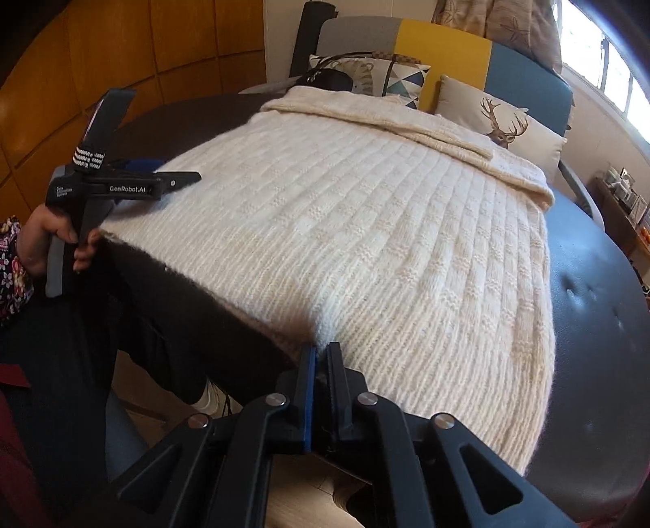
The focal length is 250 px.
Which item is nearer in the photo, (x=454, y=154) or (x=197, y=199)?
(x=197, y=199)

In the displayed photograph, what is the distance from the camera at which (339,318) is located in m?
0.12

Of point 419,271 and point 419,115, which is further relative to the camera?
point 419,115

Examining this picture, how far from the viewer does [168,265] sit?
0.472 feet

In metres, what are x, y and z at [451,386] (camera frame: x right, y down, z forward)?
(0.063, 0.049, 0.102)

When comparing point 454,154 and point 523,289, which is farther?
point 454,154

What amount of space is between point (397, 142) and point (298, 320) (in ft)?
0.91

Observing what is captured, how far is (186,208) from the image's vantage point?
17.7cm

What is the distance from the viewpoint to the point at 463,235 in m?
0.17

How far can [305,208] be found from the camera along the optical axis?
173 mm

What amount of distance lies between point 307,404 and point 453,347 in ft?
0.27

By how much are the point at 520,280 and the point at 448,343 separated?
97 millimetres

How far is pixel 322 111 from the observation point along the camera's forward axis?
31.7 centimetres

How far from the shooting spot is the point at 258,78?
1139mm

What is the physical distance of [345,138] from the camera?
268 mm

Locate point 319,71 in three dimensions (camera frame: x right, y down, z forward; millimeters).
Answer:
(-7, -813, 699)

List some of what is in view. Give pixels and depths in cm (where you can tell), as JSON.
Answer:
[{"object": "sweater", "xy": [365, 227], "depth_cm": 16.3}, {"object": "table", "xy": [601, 325]}]
